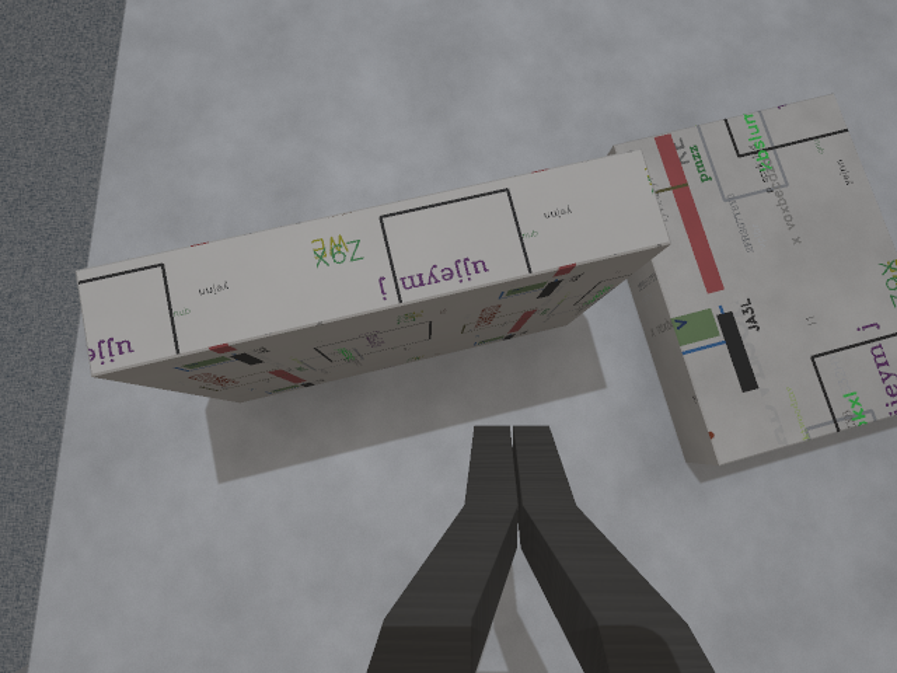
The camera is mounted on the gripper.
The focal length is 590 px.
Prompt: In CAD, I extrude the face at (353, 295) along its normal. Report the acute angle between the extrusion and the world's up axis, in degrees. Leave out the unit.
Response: 0

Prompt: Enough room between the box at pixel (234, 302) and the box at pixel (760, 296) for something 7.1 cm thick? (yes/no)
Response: no

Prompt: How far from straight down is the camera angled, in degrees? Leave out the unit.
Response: 10

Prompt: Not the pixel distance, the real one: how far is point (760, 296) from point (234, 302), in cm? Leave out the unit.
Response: 28.0

